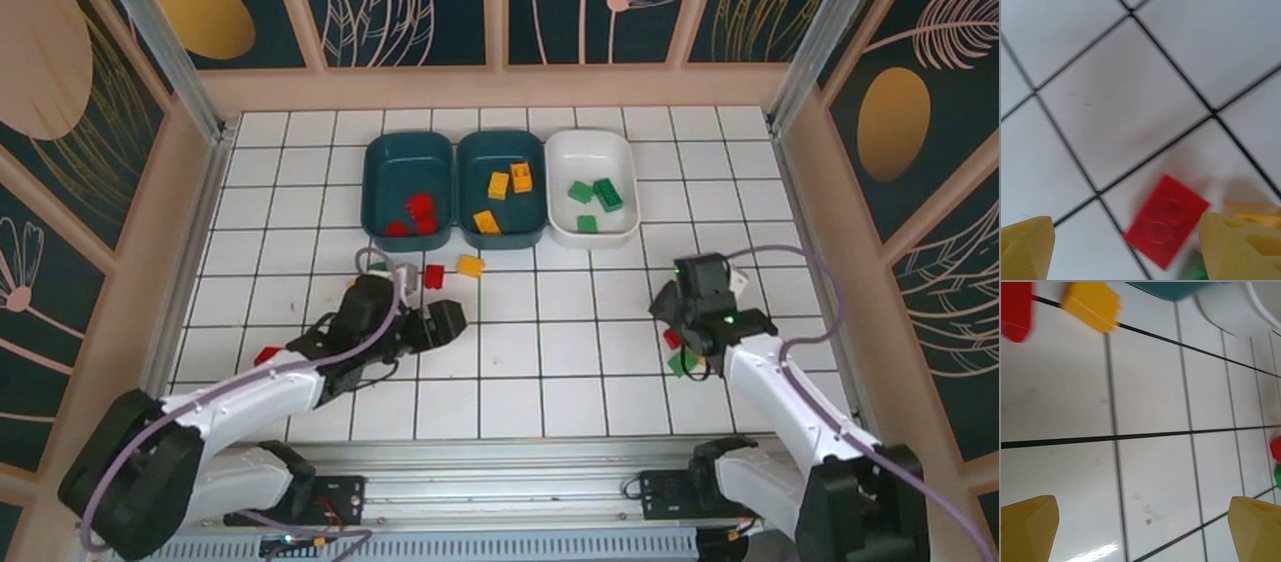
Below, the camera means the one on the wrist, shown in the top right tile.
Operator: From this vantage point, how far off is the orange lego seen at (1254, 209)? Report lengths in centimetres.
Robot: Approx. 12.8 centimeters
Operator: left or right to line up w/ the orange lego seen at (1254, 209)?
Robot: Right
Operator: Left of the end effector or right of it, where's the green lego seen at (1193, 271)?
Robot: Right
